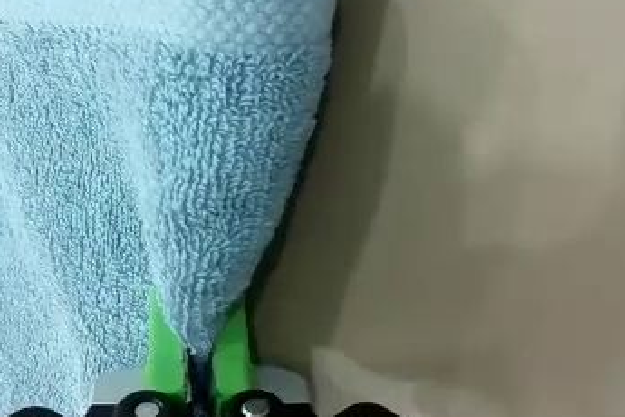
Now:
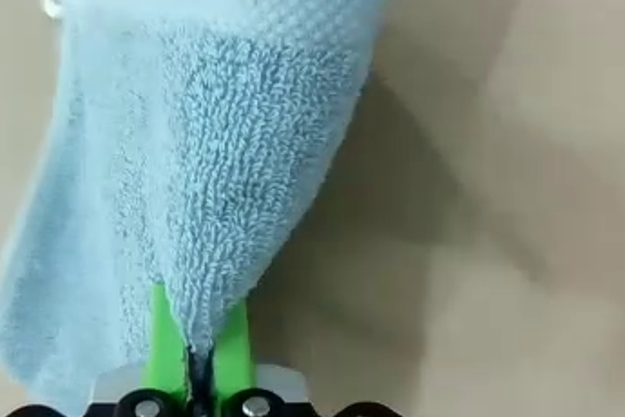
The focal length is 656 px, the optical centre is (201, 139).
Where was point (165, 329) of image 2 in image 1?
moved
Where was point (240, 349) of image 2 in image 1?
on the gripper
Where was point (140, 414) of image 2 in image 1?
on the gripper
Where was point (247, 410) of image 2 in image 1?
on the gripper
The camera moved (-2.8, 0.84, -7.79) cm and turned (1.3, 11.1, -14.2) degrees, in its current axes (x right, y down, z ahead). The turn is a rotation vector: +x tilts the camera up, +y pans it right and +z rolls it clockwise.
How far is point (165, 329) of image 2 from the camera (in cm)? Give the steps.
Match in image 1: it moved, so can't triangulate
Estimated depth ≈ 12.7 cm
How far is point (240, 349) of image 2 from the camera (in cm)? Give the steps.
Match in image 1: it moves with the camera, so can't triangulate
Estimated depth ≈ 11.9 cm
